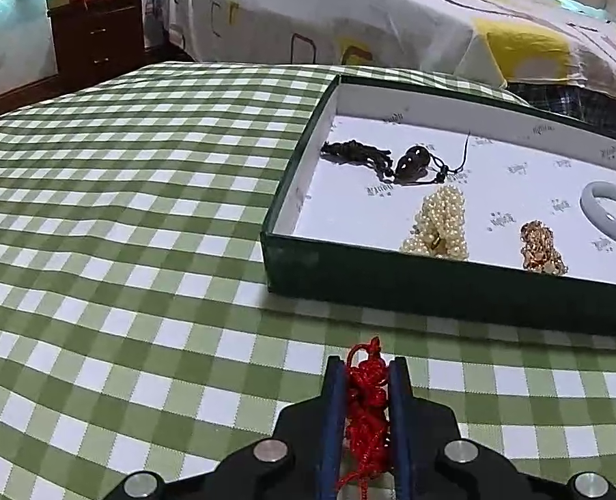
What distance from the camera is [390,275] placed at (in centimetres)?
16.5

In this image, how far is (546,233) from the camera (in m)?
0.212

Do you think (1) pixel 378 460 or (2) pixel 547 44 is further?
(2) pixel 547 44

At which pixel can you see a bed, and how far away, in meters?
[403,11], 0.527 meters

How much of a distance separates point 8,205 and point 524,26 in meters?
0.638

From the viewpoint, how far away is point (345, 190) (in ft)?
0.812

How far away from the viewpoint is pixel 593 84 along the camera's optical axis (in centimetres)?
59.4

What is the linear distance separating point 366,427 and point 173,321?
102 mm

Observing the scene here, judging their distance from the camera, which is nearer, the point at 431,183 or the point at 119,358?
the point at 119,358

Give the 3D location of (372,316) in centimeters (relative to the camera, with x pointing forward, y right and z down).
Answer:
(17.9, 2.8, 2.9)

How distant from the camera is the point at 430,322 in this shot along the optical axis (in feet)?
0.575

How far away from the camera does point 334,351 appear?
0.164 metres

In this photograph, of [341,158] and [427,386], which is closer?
[427,386]

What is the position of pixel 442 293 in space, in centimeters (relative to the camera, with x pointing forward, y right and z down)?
(16.7, 5.5, 1.8)

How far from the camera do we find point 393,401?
0.092m

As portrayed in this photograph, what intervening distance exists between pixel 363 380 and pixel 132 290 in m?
0.125

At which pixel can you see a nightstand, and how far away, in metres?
[95,28], 1.549 metres

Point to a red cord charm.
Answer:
(367, 419)

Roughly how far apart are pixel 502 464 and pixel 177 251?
7.10 inches

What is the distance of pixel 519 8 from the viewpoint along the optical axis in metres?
0.743
